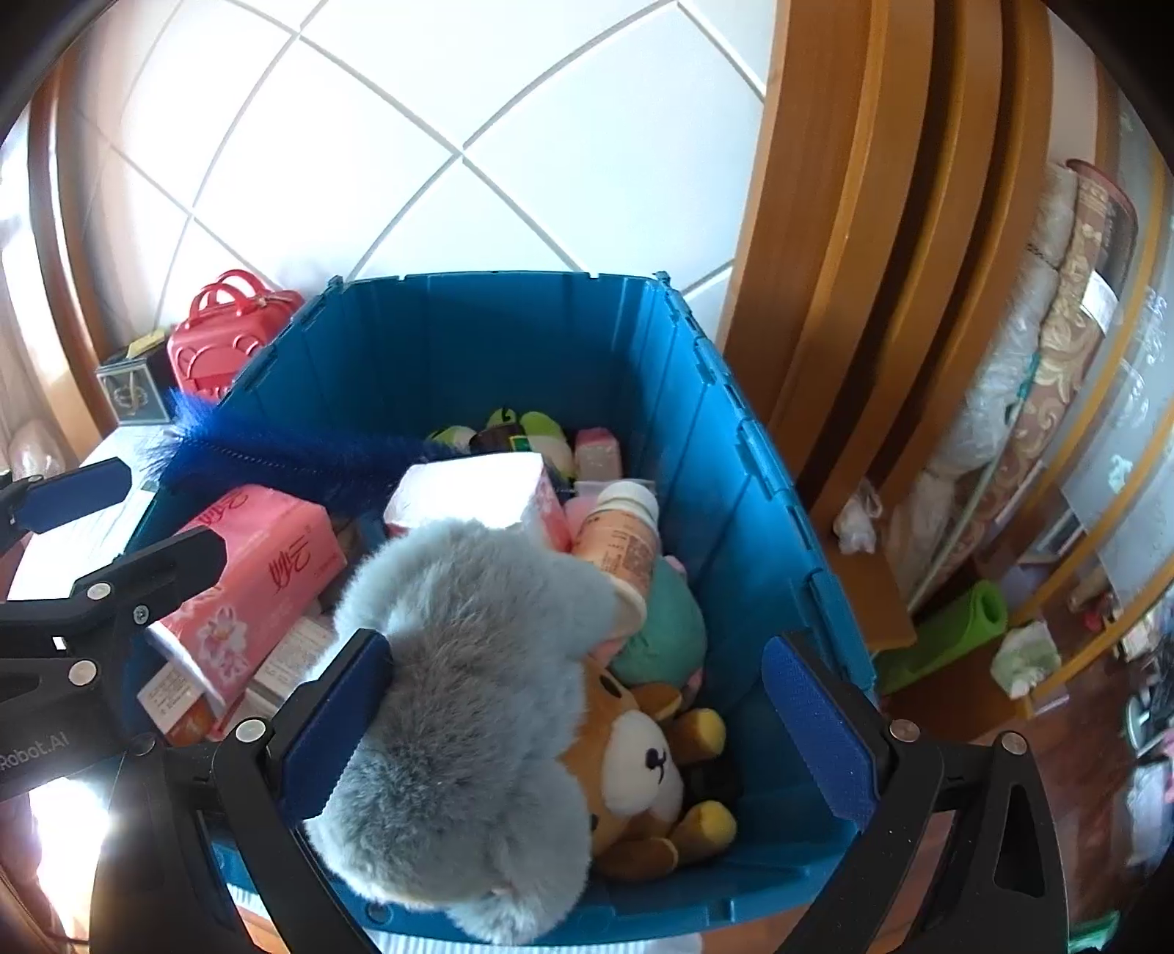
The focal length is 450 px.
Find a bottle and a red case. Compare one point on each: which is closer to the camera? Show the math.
Bottle: pixel (617, 538), depth ≈ 25.3 cm
Red case: pixel (218, 336), depth ≈ 55.0 cm
Comparison: 25.3 < 55.0
Answer: bottle
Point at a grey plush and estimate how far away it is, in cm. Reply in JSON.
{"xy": [454, 806], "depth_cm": 9.0}
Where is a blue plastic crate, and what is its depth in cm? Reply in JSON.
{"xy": [417, 352], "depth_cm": 52.7}
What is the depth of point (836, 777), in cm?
6.5
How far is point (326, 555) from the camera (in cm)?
22.2
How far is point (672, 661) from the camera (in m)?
0.261
